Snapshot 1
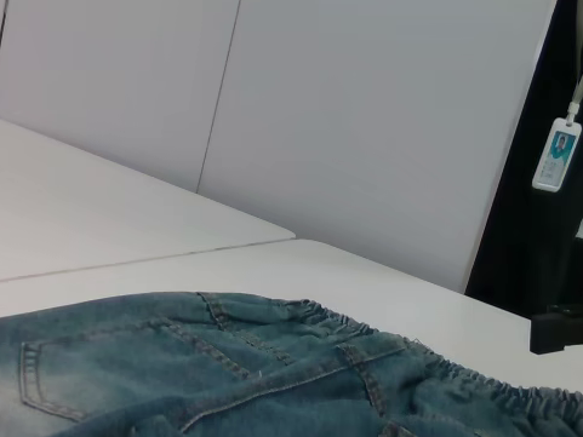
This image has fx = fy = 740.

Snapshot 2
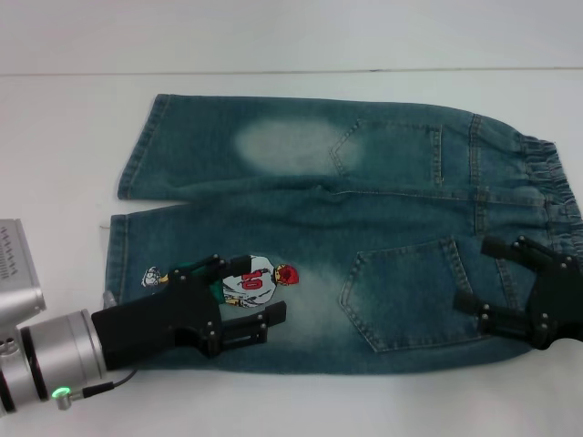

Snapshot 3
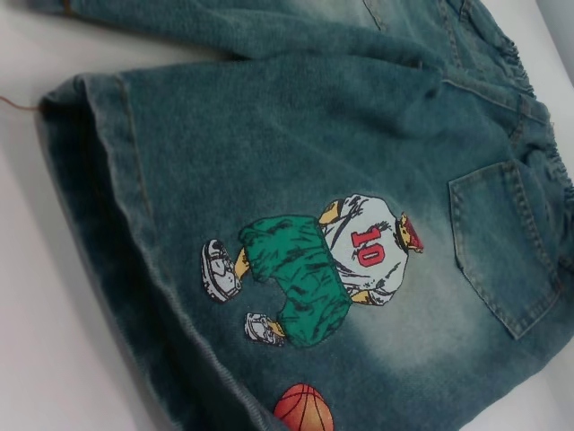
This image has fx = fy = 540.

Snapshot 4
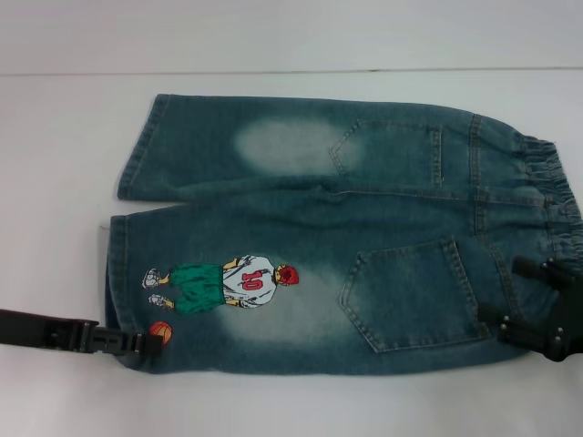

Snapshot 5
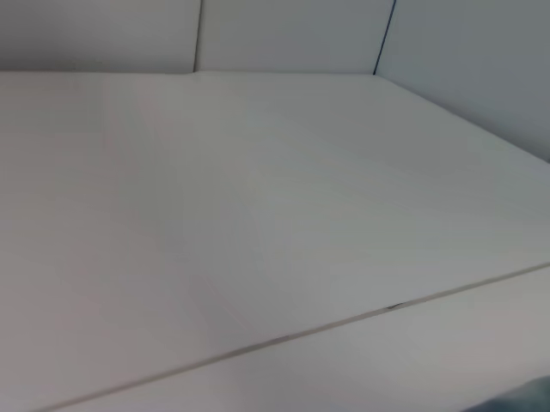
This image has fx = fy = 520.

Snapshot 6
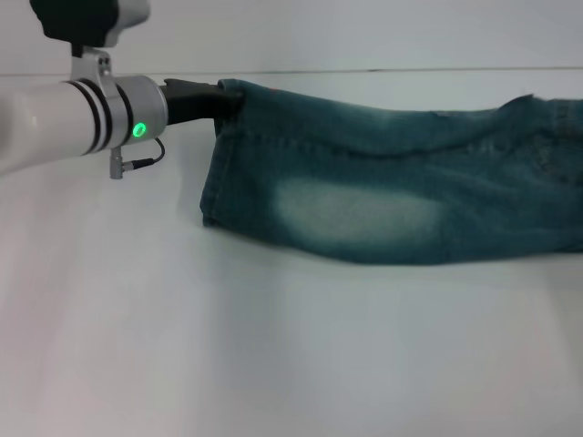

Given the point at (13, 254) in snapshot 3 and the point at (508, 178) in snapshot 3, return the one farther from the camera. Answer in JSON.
{"value": "point at (508, 178) in snapshot 3"}
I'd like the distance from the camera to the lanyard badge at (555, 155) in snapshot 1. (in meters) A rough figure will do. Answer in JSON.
{"value_m": 0.87}
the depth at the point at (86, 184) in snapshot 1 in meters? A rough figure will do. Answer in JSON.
{"value_m": 0.86}
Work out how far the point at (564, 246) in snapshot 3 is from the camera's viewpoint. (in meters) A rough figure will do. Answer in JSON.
{"value_m": 0.47}
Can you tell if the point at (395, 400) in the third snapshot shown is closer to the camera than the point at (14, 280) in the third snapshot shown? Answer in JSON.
{"value": false}
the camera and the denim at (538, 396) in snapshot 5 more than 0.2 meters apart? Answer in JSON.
{"value": true}
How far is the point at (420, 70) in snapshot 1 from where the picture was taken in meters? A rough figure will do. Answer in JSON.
{"value_m": 0.84}
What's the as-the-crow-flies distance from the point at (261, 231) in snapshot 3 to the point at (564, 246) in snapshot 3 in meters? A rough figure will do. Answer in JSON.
{"value_m": 0.34}
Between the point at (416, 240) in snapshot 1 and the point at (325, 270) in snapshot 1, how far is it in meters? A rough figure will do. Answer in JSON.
{"value_m": 0.16}
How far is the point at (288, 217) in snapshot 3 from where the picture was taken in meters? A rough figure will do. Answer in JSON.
{"value_m": 0.25}
